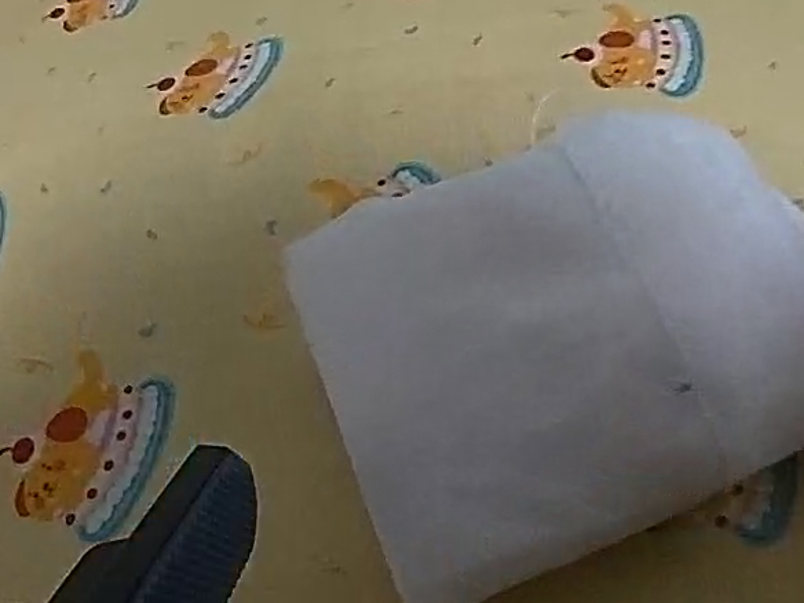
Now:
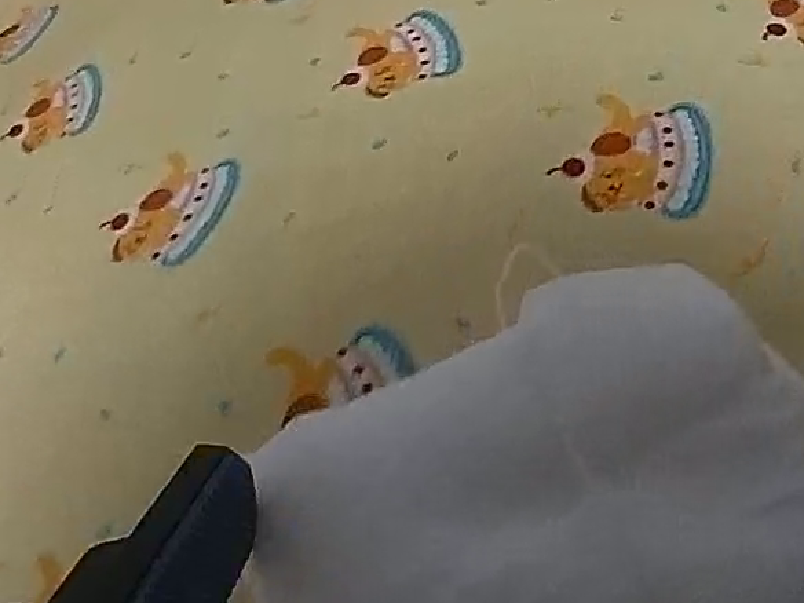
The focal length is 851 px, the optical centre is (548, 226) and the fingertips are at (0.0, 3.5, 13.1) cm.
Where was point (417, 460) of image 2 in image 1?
[463, 229]
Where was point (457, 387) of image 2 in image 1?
[500, 178]
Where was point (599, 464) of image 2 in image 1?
[624, 239]
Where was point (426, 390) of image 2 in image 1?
[471, 182]
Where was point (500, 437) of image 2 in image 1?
[539, 211]
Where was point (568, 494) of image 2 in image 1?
[596, 261]
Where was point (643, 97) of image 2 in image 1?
[644, 7]
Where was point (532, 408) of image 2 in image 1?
[567, 192]
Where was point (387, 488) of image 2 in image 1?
[434, 251]
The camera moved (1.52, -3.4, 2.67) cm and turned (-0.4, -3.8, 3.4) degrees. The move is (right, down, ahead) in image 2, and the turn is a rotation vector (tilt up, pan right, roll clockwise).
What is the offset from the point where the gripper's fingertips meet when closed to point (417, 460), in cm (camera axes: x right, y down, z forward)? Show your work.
In image 1: (463, 229)
Lens distortion: small
With the camera's turn undone = (463, 229) rotated by (0.4, 3.8, -3.4) degrees = (520, 226)
Disparity in y = 226 - 460 = -234 px
Pixels from centre = 226 - 226 = 0 px
Depth = (focal length × move down - pixels from centre × move ahead) / disparity = (851 × (-3.4) - 0 × 2.67) / (-234) = (-2893.4 - 0) / (-234) = -2893.4 / (-234) = 12.4 cm
Right of the camera = (x - centre x) × depth / focal length = (417 - 548) × 12.4 / 851 = -1.9 cm
Down from the camera = (y - centre y) × depth / focal length = (460 - 226) × 12.4 / 851 = 3.4 cm
From the fingertips = (right, down, depth) - fingertips = (-1.9, 3.4, 12.4) - (0.0, 3.5, 13.1) = (-1.9, -0.1, -0.7) cm
Between the fingers? yes
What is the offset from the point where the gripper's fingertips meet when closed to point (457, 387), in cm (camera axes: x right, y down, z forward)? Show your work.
In image 1: (500, 178)
Lens distortion: small
With the camera's turn undone = (500, 178) rotated by (0.4, 3.8, -3.4) degrees = (554, 173)
Disparity in y = 173 - 387 = -214 px
Pixels from centre = 173 - 226 = -53 px
Depth = (focal length × move down - pixels from centre × move ahead) / disparity = (851 × (-3.4) - (-53) × 2.67) / (-214) = (-2893.4 - (-141.51)) / (-214) = -2751.89 / (-214) = 12.9 cm
Right of the camera = (x - centre x) × depth / focal length = (457 - 548) × 12.9 / 851 = -1.4 cm
Down from the camera = (y - centre y) × depth / focal length = (387 - 226) × 12.9 / 851 = 2.4 cm
From the fingertips = (right, down, depth) - fingertips = (-1.4, 2.4, 12.9) - (0.0, 3.5, 13.1) = (-1.4, -1.1, -0.2) cm
Between the fingers? yes
